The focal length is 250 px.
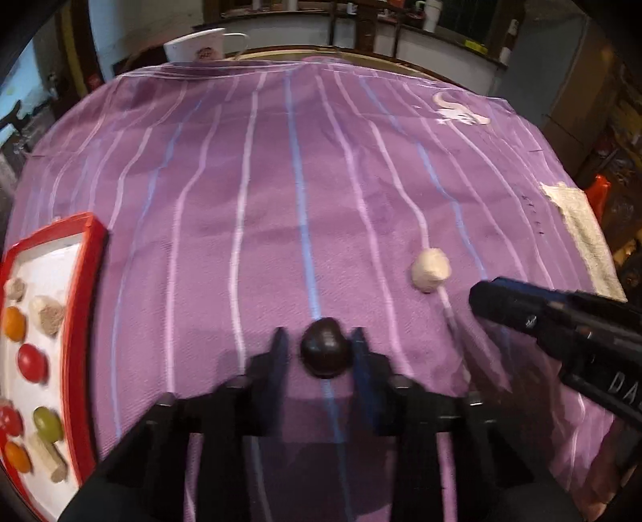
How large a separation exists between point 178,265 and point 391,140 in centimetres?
21.5

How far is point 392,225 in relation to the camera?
0.542 ft

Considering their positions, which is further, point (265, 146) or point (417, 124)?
point (417, 124)

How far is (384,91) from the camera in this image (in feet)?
0.965

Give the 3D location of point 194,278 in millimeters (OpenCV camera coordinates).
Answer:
(-77, 5, 137)

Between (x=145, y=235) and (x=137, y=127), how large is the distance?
19.0 centimetres

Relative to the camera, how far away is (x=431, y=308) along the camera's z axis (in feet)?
0.457

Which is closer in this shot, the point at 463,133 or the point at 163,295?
the point at 163,295

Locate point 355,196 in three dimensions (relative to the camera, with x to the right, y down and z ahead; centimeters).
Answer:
(2.6, -5.5, 17.4)

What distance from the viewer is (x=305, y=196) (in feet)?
0.556

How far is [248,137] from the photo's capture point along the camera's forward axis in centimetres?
20.7

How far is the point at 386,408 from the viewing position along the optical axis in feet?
0.237

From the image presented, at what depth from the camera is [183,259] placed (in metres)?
0.141

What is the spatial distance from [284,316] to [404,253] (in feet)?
0.284

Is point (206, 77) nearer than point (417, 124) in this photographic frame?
No

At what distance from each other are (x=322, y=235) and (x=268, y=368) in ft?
0.307

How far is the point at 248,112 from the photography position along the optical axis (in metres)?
0.233

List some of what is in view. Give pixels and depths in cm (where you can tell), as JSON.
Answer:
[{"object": "dark round fruit", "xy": [326, 353], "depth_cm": 10.8}, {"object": "purple striped cloth", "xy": [281, 201], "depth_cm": 16.6}, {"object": "red-rimmed tray", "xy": [94, 240]}]
